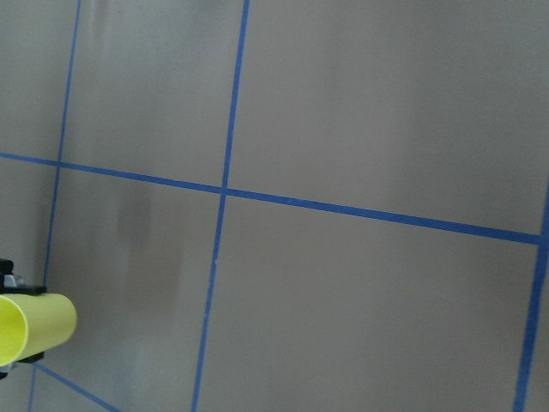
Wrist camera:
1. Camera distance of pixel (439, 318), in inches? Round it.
17 in.
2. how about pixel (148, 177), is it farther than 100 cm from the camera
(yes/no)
No.
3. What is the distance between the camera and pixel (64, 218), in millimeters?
752 mm.
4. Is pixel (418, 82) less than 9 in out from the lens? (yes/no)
No.
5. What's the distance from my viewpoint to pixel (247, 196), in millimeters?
557 mm.
